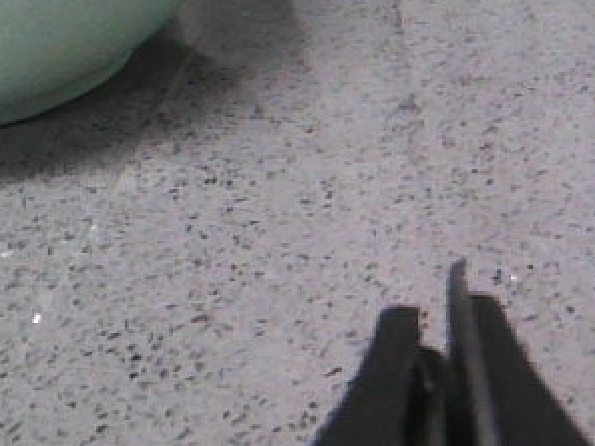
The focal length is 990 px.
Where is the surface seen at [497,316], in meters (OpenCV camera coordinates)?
(0.022, 0.010, 0.108)

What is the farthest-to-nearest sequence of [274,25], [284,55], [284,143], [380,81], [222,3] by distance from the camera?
[222,3], [274,25], [284,55], [380,81], [284,143]

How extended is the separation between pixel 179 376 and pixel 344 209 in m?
0.065

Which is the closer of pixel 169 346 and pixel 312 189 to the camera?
pixel 169 346

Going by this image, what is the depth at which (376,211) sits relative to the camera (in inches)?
10.32

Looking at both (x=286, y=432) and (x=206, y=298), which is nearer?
(x=286, y=432)

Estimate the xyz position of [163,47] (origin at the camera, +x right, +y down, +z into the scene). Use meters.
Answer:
(-0.050, -0.066, 0.373)

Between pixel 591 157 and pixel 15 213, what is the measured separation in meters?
0.163

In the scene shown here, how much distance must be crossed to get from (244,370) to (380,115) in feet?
0.352

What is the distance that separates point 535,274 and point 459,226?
28 millimetres

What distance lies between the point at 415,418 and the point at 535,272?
147 mm

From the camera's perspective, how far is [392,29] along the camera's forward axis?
1.154 ft

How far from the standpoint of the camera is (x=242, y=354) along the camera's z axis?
0.229 meters

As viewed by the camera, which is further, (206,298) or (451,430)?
(206,298)

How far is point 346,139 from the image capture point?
0.964 feet

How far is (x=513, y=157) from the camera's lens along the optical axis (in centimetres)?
27.0

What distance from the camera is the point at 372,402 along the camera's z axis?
9.1 cm

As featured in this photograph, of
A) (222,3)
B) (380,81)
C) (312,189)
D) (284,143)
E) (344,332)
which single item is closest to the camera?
(344,332)

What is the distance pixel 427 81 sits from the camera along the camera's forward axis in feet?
1.032

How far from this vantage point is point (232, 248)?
26.2 cm

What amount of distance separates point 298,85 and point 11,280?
11.0cm

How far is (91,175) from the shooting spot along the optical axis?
30.5 cm

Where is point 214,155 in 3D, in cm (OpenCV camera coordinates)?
(-2.5, -2.0, 30.2)
